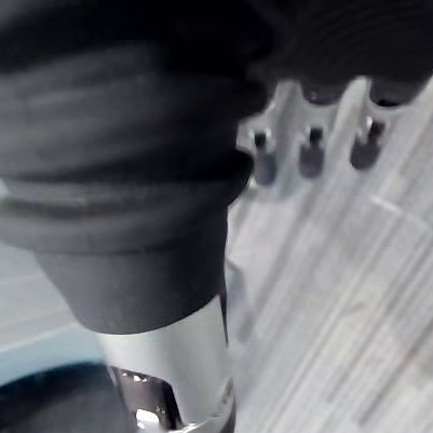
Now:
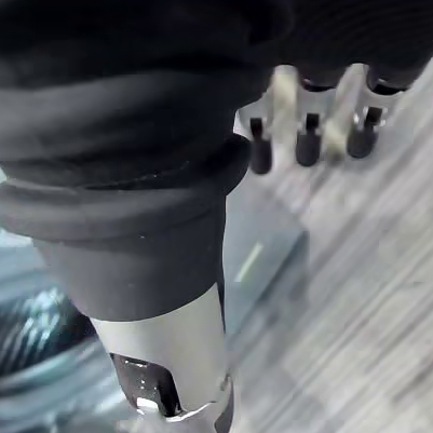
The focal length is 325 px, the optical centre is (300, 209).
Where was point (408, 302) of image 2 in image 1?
[355, 326]
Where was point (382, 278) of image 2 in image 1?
[326, 305]
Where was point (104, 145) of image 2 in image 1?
on the gripper
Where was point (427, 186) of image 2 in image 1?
[348, 208]
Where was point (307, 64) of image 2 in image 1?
on the gripper
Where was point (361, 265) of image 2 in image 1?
[302, 296]
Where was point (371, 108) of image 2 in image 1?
on the gripper
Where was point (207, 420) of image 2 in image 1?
on the gripper
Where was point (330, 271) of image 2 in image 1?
[275, 307]
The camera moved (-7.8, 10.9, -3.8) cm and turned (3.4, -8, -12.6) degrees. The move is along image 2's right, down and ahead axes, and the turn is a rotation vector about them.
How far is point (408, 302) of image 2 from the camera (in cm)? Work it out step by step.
In image 1: (355, 326)
Lens distortion: small
Corrected for the turn = (355, 326) rotated by (-3.4, 8, 12.6) degrees = (374, 367)
Disparity in y = 367 - 302 = 65 px
Pixels from centre = 367 - 209 = 158 px
Depth = (focal length · move down - pixels from centre · move ahead) / disparity = (325 · 10.9 - 158 · (-3.8)) / 65 = (3542.5 - (-600.4)) / 65 = 4142.9 / 65 = 63.7 cm
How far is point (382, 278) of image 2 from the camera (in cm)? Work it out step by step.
In image 1: (326, 305)
Lens distortion: small
Corrected for the turn = (326, 305) rotated by (-3.4, 8, 12.6) degrees = (348, 337)
Disparity in y = 337 - 278 = 59 px
Pixels from centre = 337 - 209 = 128 px
Depth = (focal length · move down - pixels from centre · move ahead) / disparity = (325 · 10.9 - 128 · (-3.8)) / 59 = (3542.5 - (-486.4)) / 59 = 4028.9 / 59 = 68.3 cm
